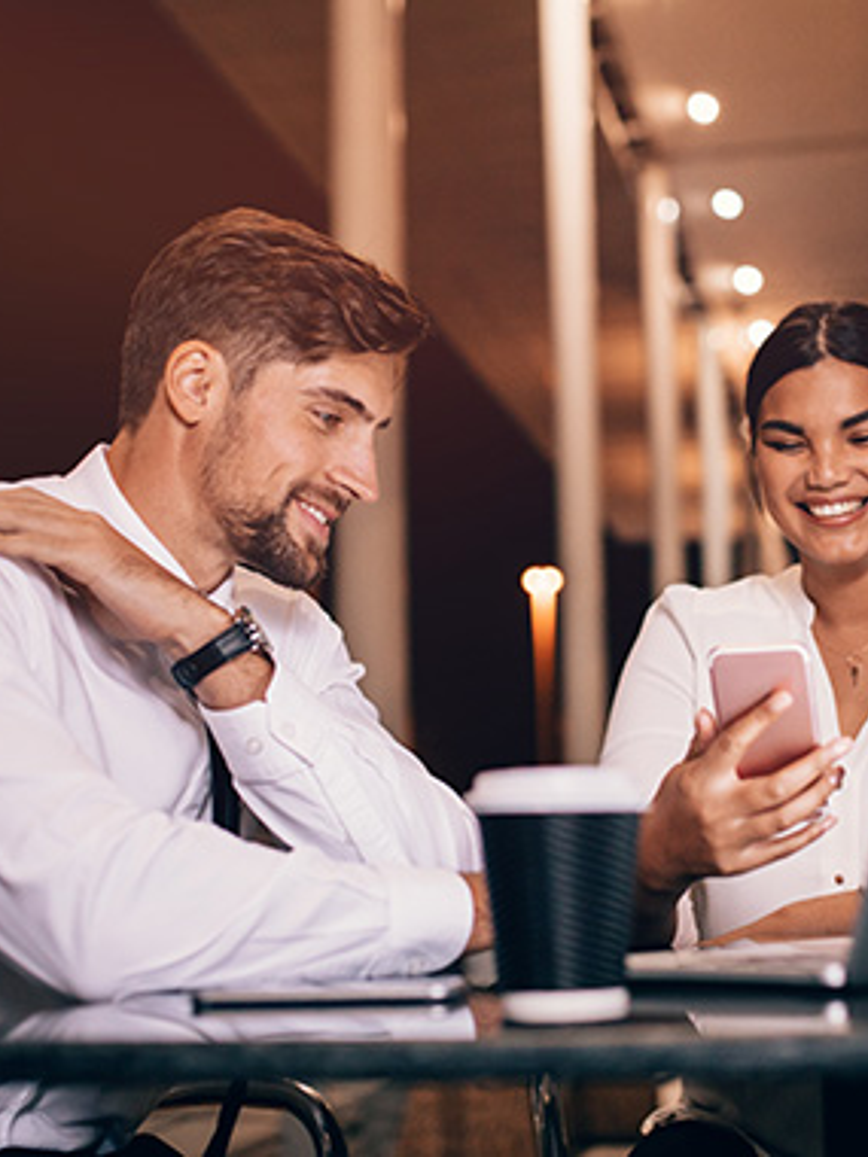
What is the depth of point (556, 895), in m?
0.86
